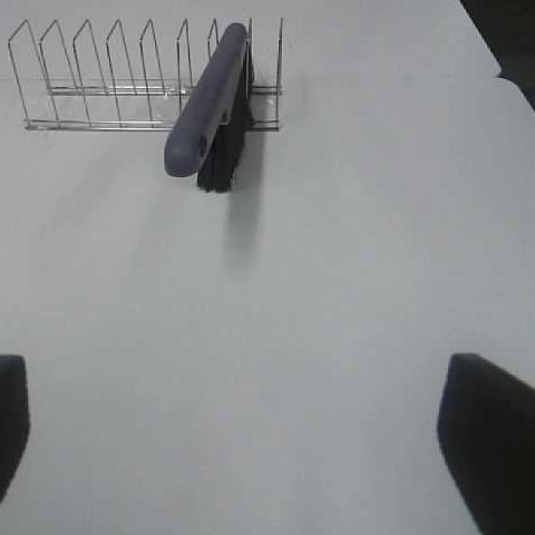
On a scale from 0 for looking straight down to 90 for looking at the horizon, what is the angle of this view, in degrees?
around 43°
